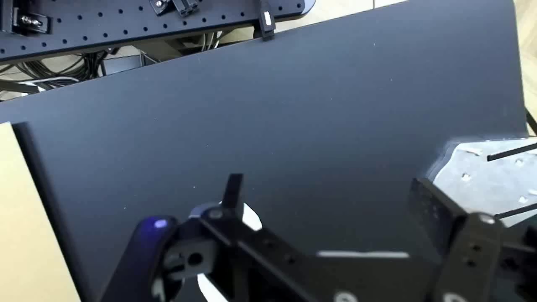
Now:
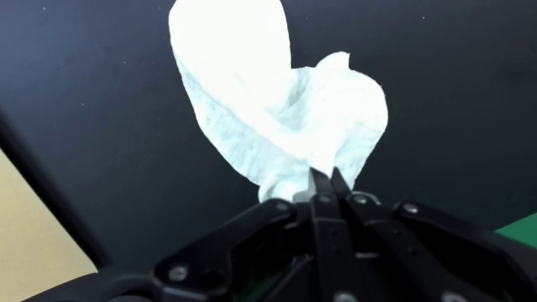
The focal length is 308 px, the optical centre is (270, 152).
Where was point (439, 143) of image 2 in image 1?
out of view
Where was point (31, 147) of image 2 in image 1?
[89, 281]
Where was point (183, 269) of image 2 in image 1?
on the gripper
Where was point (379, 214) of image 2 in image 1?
on the gripper
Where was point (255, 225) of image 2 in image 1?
on the gripper
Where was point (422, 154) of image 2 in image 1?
out of view
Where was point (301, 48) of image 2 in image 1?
hidden
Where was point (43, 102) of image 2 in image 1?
[106, 257]
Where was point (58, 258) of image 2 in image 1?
out of view
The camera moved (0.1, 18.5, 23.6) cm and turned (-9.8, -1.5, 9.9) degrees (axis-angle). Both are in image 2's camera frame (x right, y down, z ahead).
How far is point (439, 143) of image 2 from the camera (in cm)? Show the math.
Match in image 1: out of view, so can't triangulate
Estimated depth ≈ 39.2 cm
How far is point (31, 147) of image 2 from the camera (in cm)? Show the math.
Match in image 1: (89, 281)
Lens distortion: small
Corrected for the turn = (89, 281) rotated by (9.8, 1.5, -9.9) degrees = (129, 247)
Shift in y = 247 − 147 = 100 px
Pixels from centre = 247 − 152 = 95 px
Depth = (focal length × move down − pixels from centre × move ahead) / shift = (308 × 18.5 − 95 × 23.6) / 100 = (5698 − 2242) / 100 = 3456 / 100 = 34.6 cm
